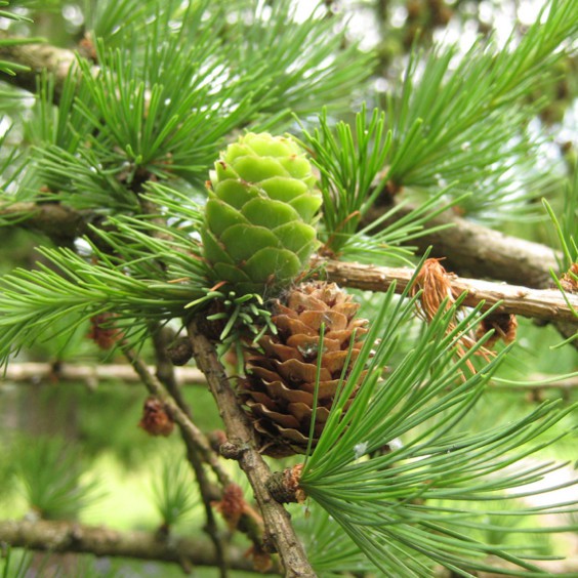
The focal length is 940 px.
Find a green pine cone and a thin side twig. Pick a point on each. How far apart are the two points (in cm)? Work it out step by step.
Green pine cone: at (261, 214), depth ≈ 16.1 cm
Thin side twig: at (179, 417), depth ≈ 20.1 cm
Gap across the image ≈ 4.4 cm
Depth gap = 20.1 - 16.1 = 4.0 cm
Distance = √(gap across the image² + depth gap²) = √(4.4² + 4.0²) = 5.9 cm
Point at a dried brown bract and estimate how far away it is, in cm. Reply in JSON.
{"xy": [443, 299], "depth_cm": 15.9}
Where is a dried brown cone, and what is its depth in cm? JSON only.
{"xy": [298, 364], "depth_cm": 15.7}
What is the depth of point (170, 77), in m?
0.190
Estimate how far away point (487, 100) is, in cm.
21.0
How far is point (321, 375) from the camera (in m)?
0.157
